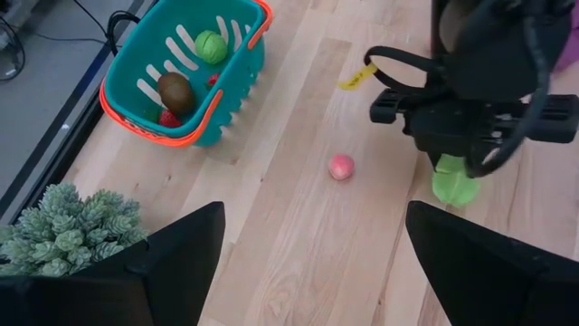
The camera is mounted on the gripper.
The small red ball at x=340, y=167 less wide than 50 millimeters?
yes
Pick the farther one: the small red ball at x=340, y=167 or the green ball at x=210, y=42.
green ball
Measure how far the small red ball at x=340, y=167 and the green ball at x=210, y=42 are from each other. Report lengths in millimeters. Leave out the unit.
276
